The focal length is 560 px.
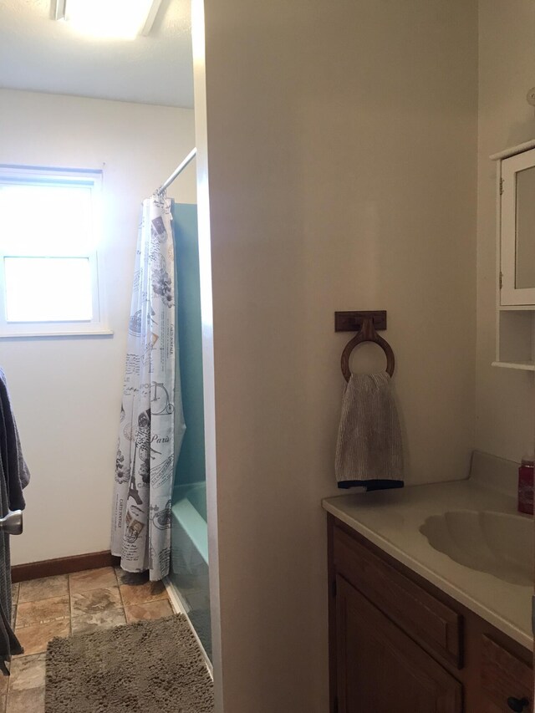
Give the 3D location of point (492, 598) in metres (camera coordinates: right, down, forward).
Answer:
(0.42, 0.45, 1.05)

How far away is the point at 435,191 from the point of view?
1705mm

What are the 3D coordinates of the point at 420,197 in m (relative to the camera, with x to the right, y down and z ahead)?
(0.46, -0.48, 1.69)

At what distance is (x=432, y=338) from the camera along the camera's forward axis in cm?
173

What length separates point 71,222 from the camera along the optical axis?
2.98 metres

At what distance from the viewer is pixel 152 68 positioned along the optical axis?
254 cm

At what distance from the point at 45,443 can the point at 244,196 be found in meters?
1.98

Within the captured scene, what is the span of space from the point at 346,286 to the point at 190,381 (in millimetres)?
1346

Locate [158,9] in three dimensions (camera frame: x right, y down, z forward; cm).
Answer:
(-39, -125, 203)

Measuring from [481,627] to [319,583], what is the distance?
647 mm

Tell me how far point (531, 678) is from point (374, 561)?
49cm

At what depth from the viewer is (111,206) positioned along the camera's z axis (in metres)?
2.96

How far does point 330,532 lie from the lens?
5.31 ft

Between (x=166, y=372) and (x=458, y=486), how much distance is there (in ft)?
4.77

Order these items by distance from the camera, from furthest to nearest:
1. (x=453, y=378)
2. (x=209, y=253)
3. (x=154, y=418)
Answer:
(x=154, y=418)
(x=453, y=378)
(x=209, y=253)

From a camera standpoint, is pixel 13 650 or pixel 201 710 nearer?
pixel 13 650

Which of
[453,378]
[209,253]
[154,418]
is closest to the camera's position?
[209,253]

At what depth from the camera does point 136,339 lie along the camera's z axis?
2.89 meters

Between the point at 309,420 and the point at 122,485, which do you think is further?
the point at 122,485

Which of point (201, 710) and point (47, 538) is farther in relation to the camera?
point (47, 538)

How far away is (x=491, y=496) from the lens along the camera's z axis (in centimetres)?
163

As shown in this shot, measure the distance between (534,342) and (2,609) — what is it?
1659mm

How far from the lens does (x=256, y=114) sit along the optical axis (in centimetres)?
152
